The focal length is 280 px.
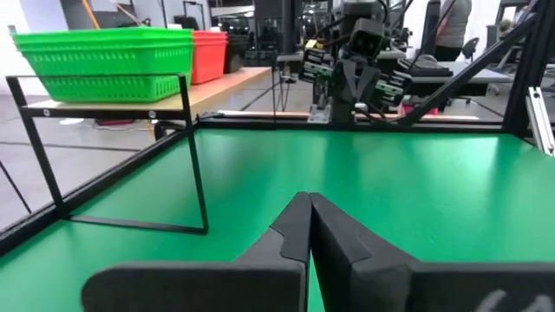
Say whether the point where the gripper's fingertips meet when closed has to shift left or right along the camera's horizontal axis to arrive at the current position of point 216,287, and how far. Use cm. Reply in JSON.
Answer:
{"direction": "left", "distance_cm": 1.8}

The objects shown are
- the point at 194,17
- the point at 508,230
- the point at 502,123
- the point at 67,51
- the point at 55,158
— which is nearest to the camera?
the point at 67,51

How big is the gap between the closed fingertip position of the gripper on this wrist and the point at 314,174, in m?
0.365

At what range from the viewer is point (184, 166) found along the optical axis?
1.721 ft

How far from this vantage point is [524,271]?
35 millimetres

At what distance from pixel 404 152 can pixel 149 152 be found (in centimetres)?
50.4

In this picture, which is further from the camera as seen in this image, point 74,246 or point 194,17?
point 194,17

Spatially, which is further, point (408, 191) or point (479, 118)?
point (479, 118)

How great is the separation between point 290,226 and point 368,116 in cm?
65.4

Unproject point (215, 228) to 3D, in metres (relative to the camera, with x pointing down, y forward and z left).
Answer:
(0.087, 0.351, 0.080)

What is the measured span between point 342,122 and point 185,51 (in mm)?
428

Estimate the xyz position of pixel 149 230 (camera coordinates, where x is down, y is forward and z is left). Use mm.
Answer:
(90, 353, 164)

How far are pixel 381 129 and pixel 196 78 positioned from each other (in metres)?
0.438

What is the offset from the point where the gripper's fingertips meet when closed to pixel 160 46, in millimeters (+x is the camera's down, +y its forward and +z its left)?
(-135, 177, 132)

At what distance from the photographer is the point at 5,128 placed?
3.715m

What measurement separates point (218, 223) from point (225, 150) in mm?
254

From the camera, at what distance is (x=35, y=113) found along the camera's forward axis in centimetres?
31.2

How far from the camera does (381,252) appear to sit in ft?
0.201

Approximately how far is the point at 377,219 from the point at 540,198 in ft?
0.767

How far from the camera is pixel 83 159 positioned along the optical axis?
274.0 centimetres

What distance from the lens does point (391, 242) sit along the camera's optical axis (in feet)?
1.029

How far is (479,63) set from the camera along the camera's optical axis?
575 millimetres

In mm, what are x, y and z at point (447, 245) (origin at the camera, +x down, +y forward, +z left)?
(94, 304, -183)

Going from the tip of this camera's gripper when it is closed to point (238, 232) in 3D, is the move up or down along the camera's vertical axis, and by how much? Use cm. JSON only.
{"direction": "down", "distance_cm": 7.0}

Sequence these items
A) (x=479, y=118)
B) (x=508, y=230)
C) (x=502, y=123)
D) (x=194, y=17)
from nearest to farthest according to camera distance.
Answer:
(x=508, y=230), (x=502, y=123), (x=479, y=118), (x=194, y=17)

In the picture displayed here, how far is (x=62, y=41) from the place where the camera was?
27.8 centimetres

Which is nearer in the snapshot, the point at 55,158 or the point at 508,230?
the point at 508,230
